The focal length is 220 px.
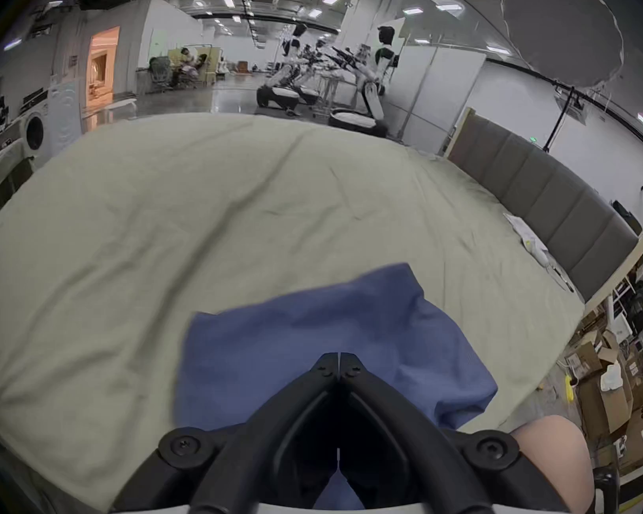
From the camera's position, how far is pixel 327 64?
10.609 feet

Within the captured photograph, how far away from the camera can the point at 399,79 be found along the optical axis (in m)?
3.031

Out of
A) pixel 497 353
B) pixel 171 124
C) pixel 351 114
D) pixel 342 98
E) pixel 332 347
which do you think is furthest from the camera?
pixel 342 98

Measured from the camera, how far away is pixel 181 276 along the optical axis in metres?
0.219

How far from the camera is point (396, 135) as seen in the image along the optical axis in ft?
10.839

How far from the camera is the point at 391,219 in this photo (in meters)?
0.410

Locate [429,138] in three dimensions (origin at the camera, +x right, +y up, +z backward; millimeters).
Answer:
(1477, 1681, -2614)

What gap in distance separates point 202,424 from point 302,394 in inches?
4.36

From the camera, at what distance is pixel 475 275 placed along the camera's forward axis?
0.351 metres

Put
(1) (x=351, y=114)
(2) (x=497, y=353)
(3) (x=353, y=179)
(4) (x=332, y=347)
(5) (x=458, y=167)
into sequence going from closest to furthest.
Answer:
(4) (x=332, y=347) → (2) (x=497, y=353) → (3) (x=353, y=179) → (5) (x=458, y=167) → (1) (x=351, y=114)

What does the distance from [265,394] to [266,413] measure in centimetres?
8.9

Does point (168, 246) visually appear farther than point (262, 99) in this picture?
No

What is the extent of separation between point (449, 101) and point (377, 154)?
260.8 cm

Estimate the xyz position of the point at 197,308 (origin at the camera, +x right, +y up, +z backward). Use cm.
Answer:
(-12.4, -5.1, -19.9)

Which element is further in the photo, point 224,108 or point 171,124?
point 224,108

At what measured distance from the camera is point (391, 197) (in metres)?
0.484

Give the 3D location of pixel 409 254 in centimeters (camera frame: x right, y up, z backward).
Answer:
(14.1, 0.5, -34.3)

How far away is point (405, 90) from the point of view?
2933mm

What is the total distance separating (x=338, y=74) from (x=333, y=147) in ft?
11.405

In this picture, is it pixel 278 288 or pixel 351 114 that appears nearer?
pixel 278 288

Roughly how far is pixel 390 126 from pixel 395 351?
13.792 feet

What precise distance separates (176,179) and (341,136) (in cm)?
67.5

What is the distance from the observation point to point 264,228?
12.10 inches
